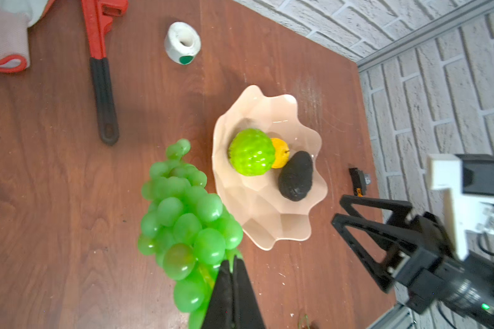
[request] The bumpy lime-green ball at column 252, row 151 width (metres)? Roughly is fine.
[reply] Roughly 0.07 m.
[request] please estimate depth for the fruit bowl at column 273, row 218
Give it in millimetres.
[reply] Roughly 371 mm.
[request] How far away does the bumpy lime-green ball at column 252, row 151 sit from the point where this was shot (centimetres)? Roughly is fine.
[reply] Roughly 32 cm.
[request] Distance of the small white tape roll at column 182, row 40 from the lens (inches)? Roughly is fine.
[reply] Roughly 14 in.
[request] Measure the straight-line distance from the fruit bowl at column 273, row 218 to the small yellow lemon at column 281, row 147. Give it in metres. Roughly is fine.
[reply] Roughly 0.12 m.
